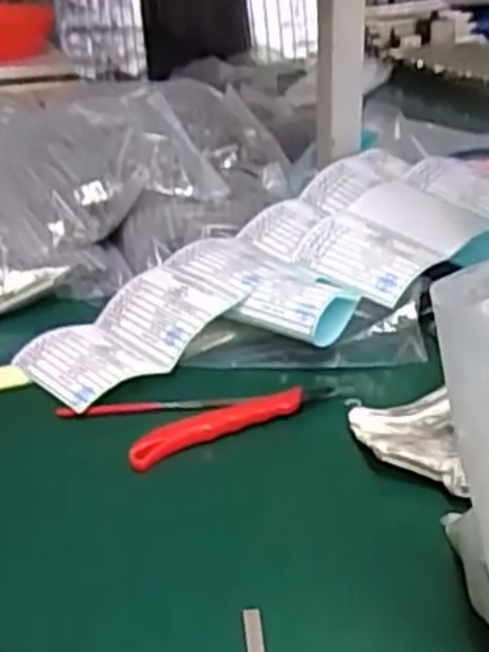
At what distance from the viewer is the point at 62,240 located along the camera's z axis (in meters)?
0.761

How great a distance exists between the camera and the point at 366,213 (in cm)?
72.3

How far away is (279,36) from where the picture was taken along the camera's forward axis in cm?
196.4

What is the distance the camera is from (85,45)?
6.023ft

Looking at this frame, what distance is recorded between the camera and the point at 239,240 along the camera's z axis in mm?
745

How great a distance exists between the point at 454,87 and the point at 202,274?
108.5cm

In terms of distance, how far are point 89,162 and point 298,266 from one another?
229 millimetres

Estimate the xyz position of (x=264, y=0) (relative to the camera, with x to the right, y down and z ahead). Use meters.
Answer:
(0.045, -0.664, 1.912)

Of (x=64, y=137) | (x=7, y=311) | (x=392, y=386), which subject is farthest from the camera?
(x=64, y=137)

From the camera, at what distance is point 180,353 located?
62.5 centimetres

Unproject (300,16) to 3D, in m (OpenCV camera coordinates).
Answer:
(0.121, -0.635, 1.914)

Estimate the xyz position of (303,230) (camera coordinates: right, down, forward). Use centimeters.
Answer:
(4.8, -7.6, 72.5)

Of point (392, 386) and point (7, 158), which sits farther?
point (7, 158)

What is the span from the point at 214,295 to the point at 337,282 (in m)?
0.091

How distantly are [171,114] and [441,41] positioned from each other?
114.6cm

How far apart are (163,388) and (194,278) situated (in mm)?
114

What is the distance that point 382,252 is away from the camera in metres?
0.672

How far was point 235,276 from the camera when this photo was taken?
66.3cm

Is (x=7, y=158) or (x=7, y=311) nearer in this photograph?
(x=7, y=311)

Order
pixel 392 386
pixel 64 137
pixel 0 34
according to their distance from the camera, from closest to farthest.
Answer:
pixel 392 386 < pixel 64 137 < pixel 0 34

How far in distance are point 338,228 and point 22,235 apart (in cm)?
26.3

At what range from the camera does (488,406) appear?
26.7 cm

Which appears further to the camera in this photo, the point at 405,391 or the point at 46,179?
the point at 46,179
